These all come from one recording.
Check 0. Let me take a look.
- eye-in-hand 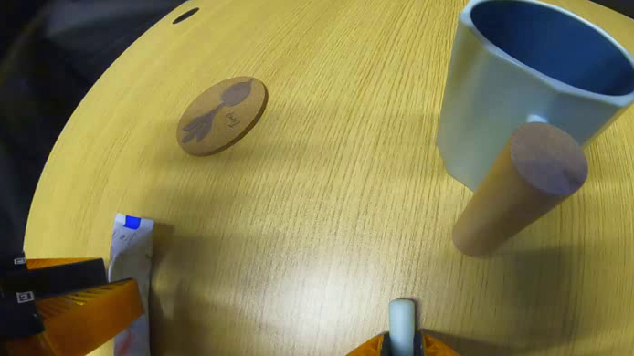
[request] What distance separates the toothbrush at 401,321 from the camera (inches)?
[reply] Approx. 4.6 inches.
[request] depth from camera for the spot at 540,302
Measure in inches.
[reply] Approx. 4.1 inches.
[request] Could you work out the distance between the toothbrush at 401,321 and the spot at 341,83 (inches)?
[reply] Approx. 7.2 inches.
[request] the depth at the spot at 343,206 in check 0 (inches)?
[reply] Approx. 6.4 inches.
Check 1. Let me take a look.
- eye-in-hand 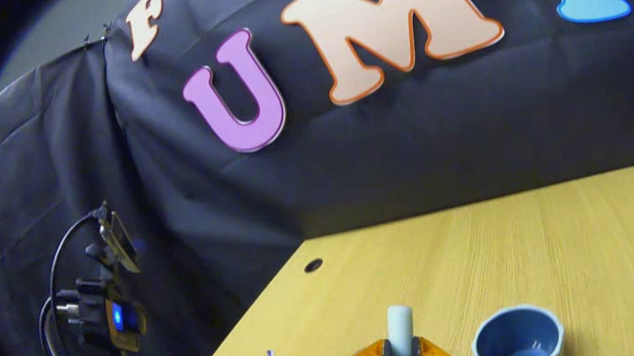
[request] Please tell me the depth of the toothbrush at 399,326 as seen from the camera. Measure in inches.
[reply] Approx. 4.6 inches.
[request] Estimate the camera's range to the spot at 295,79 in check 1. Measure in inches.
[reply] Approx. 24.4 inches.
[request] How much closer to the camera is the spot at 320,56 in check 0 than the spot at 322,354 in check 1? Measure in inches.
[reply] 5.3 inches.
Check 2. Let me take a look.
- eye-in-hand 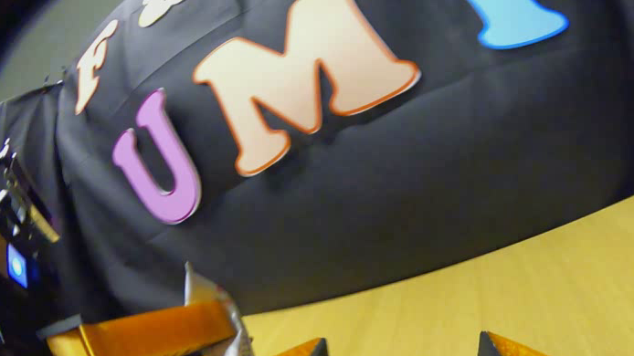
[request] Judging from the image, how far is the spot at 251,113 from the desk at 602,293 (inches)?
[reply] Approx. 24.7 inches.
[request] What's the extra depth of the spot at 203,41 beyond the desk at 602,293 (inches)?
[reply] Approx. 14.9 inches.
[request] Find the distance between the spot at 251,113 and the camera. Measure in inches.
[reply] Approx. 21.5 inches.
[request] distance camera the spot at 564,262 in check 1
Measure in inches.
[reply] Approx. 10.6 inches.
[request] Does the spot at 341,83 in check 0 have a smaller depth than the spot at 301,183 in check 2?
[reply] Yes.
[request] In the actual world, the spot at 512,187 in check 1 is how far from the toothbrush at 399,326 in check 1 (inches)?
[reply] Approx. 20.4 inches.
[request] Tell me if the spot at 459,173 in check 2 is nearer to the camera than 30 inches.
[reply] Yes.
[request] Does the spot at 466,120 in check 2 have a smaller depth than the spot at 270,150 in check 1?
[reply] Yes.
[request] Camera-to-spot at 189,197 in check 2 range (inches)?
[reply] Approx. 24.0 inches.
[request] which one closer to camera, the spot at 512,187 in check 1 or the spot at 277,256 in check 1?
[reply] The spot at 512,187 in check 1.
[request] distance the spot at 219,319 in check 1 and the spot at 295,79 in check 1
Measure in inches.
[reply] Approx. 34.9 inches.
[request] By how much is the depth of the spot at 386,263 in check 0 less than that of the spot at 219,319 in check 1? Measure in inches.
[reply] 29.9 inches.
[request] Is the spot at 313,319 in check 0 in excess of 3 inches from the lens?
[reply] Yes.
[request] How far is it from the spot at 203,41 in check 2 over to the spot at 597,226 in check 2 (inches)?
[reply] Approx. 33.2 inches.
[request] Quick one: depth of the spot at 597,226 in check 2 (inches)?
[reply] Approx. 11.1 inches.
